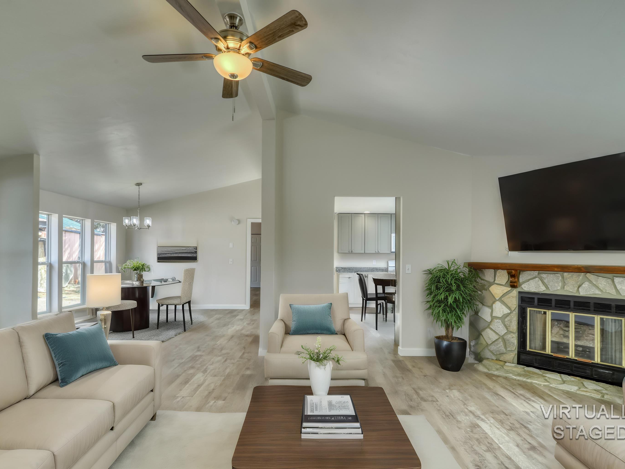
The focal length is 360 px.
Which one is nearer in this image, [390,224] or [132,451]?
[132,451]

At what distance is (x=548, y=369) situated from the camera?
3854 millimetres

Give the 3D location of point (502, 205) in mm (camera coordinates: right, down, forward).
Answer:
(2261, -341, 4269)

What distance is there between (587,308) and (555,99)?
2187 mm

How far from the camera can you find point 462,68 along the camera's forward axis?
2734 millimetres

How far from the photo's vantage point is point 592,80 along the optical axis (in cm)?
250

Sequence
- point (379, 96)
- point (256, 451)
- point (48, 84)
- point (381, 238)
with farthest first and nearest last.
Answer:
point (381, 238), point (379, 96), point (48, 84), point (256, 451)

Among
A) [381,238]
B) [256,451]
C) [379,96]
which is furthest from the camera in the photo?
[381,238]

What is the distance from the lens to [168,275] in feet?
25.9

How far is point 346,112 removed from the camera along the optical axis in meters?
4.24

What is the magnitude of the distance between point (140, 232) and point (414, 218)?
19.9 feet

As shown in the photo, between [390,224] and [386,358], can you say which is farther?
[390,224]

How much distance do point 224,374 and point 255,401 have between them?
162cm

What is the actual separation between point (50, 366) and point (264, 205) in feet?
9.01

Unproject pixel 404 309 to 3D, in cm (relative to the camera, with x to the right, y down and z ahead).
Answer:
(120, 97, 466)

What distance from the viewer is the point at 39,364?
2.25 metres

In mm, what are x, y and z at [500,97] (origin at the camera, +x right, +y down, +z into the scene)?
(1578, -1148, 3023)

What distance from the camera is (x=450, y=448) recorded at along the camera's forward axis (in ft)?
7.85

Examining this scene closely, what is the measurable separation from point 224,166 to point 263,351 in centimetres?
336

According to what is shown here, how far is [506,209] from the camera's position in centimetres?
424

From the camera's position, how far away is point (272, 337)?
3.30 metres

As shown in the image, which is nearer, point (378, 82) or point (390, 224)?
point (378, 82)

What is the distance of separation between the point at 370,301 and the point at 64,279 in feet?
17.6
